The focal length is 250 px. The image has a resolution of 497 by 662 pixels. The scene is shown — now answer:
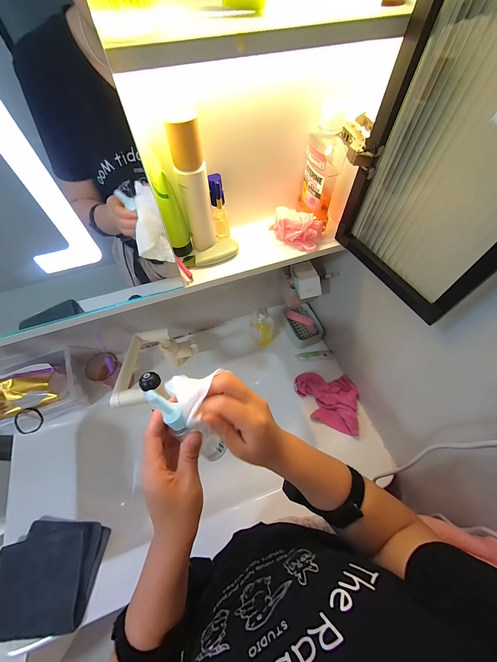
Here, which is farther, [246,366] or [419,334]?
[246,366]

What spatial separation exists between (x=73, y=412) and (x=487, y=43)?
0.916 meters

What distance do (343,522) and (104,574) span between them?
48.4 cm

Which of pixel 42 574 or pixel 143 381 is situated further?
pixel 42 574

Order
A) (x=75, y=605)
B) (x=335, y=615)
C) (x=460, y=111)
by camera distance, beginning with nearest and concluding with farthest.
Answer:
1. (x=335, y=615)
2. (x=460, y=111)
3. (x=75, y=605)

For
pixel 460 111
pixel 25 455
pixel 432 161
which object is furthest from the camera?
pixel 25 455

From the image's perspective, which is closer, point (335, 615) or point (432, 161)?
point (335, 615)

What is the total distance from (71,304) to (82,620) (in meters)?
0.722

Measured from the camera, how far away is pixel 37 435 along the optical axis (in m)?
0.577

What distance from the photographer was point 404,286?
1.151ft

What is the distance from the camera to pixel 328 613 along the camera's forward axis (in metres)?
0.204

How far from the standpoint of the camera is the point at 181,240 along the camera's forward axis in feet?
1.267

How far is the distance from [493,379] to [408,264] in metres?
0.302

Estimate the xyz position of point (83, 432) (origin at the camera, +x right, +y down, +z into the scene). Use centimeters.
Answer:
(-39.4, 24.3, 60.6)

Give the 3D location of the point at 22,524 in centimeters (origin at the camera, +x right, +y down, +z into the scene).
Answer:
(-46.1, 39.4, 51.7)

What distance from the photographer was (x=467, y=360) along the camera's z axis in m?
0.329

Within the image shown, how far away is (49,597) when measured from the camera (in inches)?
17.71

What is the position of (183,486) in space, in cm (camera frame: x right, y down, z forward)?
(-6.3, 15.2, 24.7)

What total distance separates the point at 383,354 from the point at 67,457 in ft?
2.391

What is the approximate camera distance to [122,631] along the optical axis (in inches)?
10.04

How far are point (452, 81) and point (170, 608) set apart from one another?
0.645 m

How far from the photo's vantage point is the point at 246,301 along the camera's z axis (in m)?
0.745

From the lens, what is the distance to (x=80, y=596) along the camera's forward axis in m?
0.455
